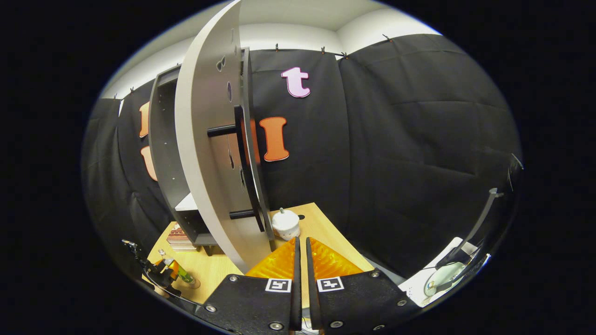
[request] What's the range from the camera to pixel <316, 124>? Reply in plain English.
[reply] Looking through the camera, pixel <316, 124> is about 43.6 centimetres away.
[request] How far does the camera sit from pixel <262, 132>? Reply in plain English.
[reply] Along the camera's viewing axis, pixel <262, 132> is 40.1 centimetres out.
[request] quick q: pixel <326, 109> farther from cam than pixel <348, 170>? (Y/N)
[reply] N.
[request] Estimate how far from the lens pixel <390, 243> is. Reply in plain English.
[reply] Pixel <390, 243> is at a depth of 35.9 centimetres.
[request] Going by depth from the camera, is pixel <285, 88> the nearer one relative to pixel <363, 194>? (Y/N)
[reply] Y.
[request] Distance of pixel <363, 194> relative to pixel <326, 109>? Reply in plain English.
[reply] The straight-line distance between pixel <326, 109> and pixel <363, 194> is 33.3 centimetres.
